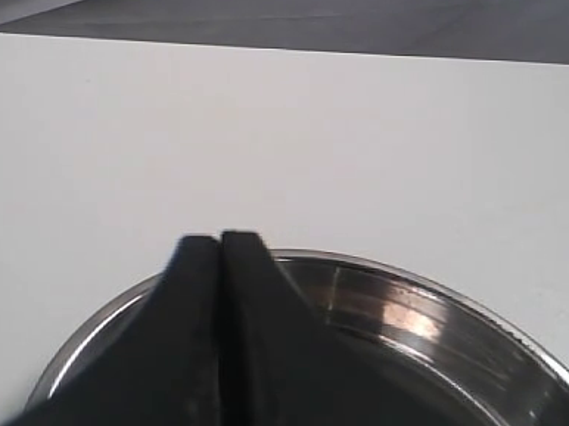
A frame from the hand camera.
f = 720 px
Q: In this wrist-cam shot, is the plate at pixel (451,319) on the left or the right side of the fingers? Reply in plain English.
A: Right for the plate at pixel (451,319).
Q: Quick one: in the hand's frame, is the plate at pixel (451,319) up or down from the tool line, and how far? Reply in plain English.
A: 0.122 m down in the tool frame.
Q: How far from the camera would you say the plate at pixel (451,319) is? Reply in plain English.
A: I'd estimate 0.322 m.
